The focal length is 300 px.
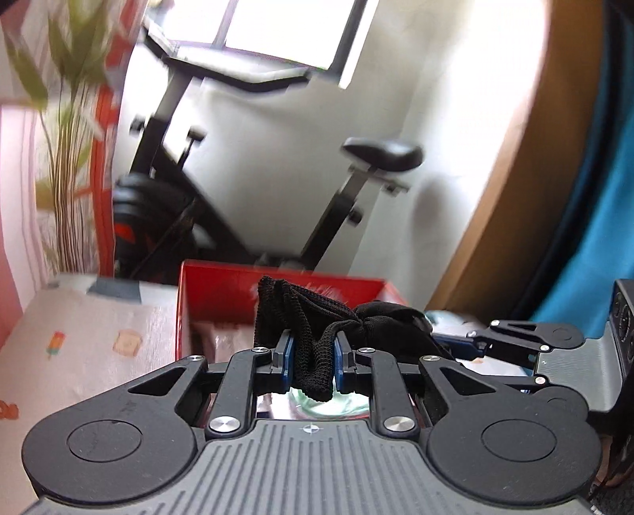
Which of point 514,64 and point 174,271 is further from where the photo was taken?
point 174,271

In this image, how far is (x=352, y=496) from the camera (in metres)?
0.04

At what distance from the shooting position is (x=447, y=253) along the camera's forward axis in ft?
2.42

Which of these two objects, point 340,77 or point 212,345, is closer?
point 212,345

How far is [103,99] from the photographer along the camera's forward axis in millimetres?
403

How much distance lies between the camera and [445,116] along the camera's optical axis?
2.571 ft

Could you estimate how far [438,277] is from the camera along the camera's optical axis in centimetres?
76.0

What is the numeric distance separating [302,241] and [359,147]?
1.684 feet

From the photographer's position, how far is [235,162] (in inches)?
39.20

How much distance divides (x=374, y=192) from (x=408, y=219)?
26.5 centimetres

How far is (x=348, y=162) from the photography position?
1.07 metres

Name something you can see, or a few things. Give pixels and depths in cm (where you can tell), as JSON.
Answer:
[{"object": "black exercise bike", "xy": [210, 219], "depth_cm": 80.9}, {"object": "blue curtain", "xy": [594, 218]}, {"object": "open red strawberry box", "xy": [222, 293], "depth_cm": 37.0}, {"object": "black knitted garment", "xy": [313, 337], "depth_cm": 14.7}]

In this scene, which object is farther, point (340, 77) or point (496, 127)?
point (340, 77)

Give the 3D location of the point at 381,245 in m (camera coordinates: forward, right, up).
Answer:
(1.104, 0.262, 0.079)

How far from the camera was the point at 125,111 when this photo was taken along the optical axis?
0.77 metres

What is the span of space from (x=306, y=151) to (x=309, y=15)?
2.023ft

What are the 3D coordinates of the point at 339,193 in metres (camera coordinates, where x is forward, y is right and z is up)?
(0.850, 0.079, 0.211)

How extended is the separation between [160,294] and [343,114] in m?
0.89
